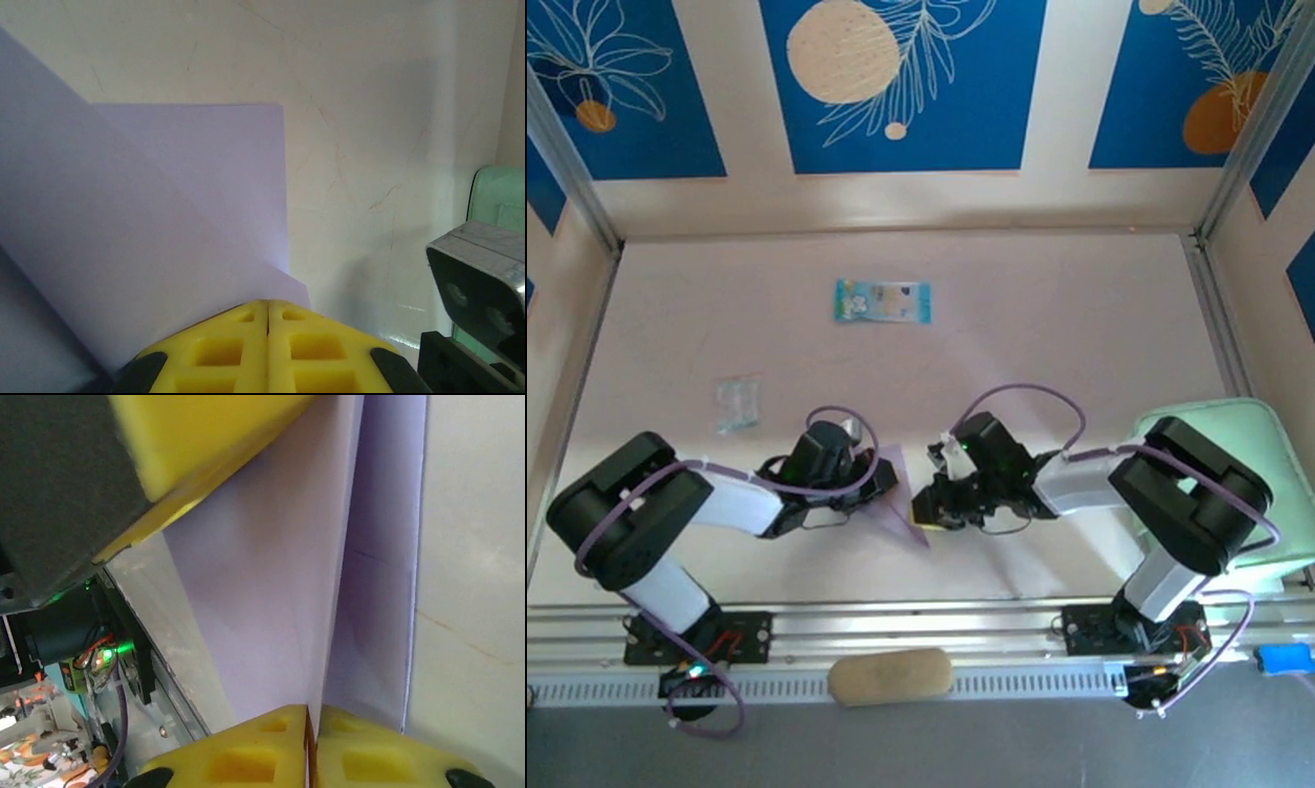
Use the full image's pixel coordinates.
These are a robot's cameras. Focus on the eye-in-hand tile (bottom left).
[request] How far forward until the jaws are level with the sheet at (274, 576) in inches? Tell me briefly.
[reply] 1.6 inches more.
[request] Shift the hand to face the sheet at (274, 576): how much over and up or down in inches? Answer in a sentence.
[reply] It needs 0.4 inches left and 0.7 inches up.
